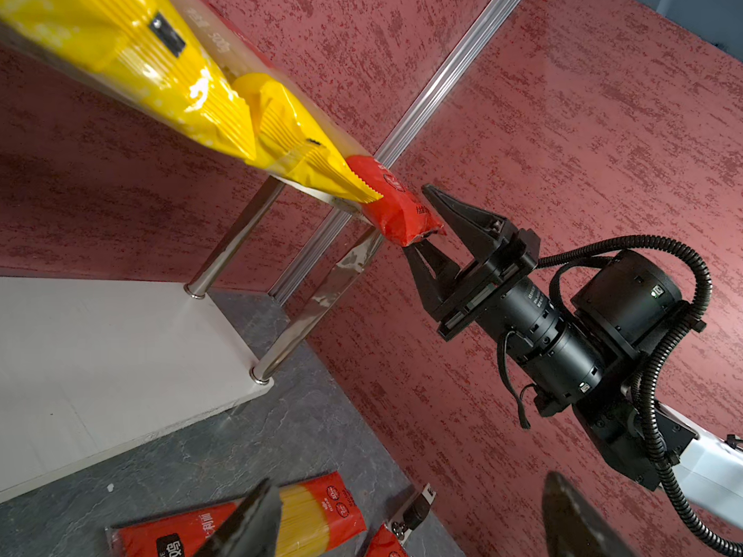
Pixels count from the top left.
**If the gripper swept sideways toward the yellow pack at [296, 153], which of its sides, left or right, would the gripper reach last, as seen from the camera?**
Left.

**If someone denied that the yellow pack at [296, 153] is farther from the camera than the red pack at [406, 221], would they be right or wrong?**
Right.

